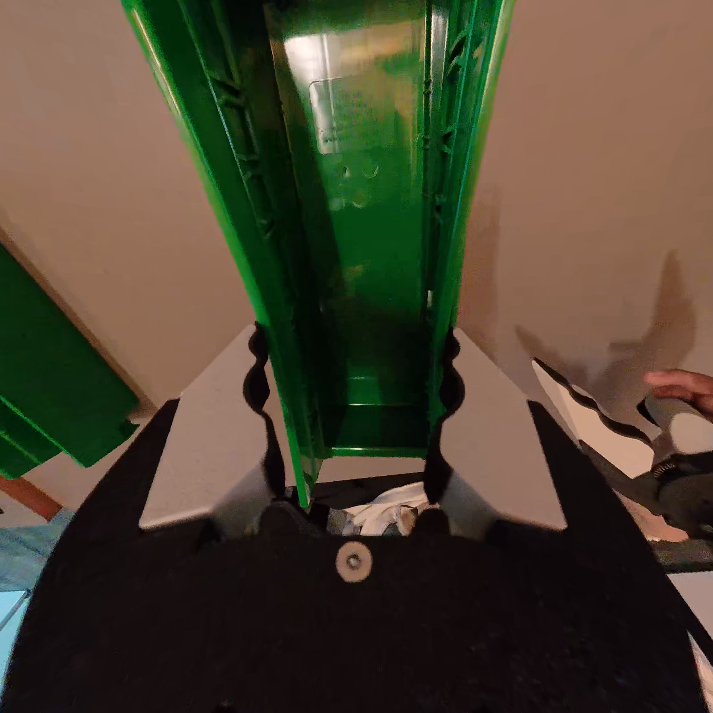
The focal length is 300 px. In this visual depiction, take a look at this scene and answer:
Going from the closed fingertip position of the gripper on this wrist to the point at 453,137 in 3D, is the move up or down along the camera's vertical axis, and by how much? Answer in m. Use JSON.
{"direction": "up", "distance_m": 0.070}

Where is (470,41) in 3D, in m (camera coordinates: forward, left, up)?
(0.098, -0.037, 0.103)

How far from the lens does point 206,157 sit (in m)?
0.101

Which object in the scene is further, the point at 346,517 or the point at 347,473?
the point at 346,517

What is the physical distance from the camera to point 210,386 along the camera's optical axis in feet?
0.308

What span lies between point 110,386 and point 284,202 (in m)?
0.341

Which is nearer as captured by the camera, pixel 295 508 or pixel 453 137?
pixel 453 137

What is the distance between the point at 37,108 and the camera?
22.5cm

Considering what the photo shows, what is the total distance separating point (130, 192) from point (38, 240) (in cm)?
11.3

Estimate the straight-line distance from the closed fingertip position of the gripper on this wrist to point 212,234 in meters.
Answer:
0.198

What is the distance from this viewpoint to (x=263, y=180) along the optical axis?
134mm

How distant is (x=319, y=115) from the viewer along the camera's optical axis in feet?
0.485

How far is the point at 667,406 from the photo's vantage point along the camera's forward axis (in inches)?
9.36

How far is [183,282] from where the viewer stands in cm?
29.6

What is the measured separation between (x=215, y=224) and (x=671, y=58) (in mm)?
342

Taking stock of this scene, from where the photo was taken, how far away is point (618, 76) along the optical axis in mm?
198

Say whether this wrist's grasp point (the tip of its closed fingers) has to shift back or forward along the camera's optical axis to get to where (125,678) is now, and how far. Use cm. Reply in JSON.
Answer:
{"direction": "back", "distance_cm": 11.4}

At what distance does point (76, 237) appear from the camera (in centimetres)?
27.6

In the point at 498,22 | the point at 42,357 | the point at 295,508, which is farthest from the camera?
the point at 295,508

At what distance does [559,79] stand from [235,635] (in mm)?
314

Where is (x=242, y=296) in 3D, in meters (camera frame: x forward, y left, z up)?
(0.300, 0.114, 0.060)

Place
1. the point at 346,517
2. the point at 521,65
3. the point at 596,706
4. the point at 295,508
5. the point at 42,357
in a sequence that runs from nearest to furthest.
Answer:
the point at 596,706
the point at 521,65
the point at 42,357
the point at 295,508
the point at 346,517

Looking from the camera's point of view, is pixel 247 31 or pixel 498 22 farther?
pixel 247 31

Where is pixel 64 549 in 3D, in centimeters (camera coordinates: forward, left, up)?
(5.5, 5.4, -3.5)

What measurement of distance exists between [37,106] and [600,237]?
0.453m

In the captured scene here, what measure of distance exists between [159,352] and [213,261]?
0.141m

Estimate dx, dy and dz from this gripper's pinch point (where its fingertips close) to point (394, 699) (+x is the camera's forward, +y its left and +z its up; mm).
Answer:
(-115, -5, -57)
